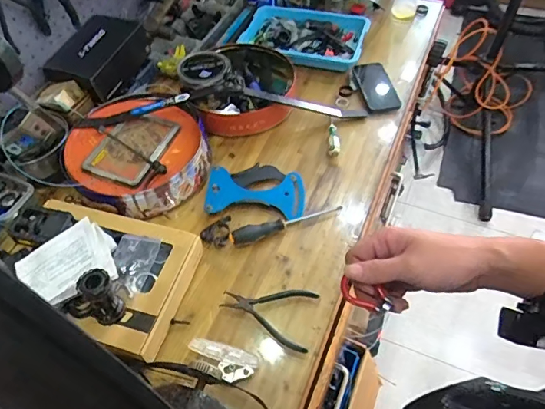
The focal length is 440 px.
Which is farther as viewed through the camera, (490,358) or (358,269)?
(490,358)

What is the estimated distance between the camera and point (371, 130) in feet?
3.346

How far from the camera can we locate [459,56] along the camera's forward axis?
2.195 metres

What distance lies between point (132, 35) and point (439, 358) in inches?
52.70

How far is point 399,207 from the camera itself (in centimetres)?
187.5

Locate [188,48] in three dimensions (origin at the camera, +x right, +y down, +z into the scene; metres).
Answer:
(-0.220, -0.408, 1.142)

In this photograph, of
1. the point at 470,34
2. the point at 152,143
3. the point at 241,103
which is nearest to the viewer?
the point at 152,143

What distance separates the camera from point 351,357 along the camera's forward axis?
0.944 meters

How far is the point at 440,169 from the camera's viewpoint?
1992mm

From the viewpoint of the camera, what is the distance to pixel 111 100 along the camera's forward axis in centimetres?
98.6

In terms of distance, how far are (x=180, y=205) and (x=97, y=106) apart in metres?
0.321

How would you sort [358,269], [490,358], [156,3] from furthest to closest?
[490,358], [156,3], [358,269]

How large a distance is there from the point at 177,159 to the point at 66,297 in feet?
1.132

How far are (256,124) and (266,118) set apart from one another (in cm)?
2.6

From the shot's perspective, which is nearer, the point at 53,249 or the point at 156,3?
the point at 53,249

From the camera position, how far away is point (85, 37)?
3.295 feet

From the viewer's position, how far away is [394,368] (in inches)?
59.49

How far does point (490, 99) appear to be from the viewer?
2.229m

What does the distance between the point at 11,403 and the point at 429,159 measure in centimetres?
204.1

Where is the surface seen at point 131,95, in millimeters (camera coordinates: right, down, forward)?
(-328, -254, 1013)

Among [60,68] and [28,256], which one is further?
[60,68]

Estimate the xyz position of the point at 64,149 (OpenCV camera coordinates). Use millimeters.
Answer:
(-424, -113, 887)

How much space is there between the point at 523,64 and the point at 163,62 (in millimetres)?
2090
